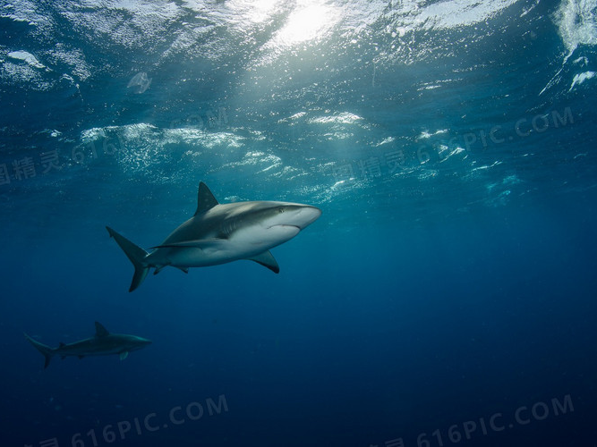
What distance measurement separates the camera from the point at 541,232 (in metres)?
79.4

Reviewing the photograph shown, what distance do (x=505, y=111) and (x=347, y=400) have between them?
18.0m

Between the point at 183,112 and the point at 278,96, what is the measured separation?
3.88 metres

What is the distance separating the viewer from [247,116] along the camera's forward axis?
41.9ft

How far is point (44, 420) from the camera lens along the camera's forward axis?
18.3 m

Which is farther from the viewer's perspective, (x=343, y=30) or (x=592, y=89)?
(x=592, y=89)

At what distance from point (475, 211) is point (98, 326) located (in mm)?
42584

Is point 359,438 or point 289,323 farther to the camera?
point 289,323

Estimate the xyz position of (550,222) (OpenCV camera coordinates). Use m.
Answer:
(47.91, -0.25, 58.04)

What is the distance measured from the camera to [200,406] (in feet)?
61.8

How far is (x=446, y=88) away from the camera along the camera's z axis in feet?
38.6

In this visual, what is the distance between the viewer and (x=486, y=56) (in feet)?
33.2

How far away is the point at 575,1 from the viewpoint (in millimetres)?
8075

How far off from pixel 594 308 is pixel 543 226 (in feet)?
110

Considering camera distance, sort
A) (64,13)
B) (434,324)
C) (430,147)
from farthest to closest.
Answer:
1. (434,324)
2. (430,147)
3. (64,13)

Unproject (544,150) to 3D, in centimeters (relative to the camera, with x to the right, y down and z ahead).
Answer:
(1596, -474, 1981)

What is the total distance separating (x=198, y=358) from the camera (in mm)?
37168

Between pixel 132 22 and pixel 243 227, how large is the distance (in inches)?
315

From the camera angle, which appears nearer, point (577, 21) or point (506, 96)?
point (577, 21)

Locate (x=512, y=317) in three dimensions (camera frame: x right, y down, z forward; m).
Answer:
(28.37, 12.55, 40.49)

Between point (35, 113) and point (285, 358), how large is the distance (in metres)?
31.9

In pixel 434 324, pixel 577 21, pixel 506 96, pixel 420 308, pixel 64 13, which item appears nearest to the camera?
pixel 64 13

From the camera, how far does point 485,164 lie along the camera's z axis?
2137 cm
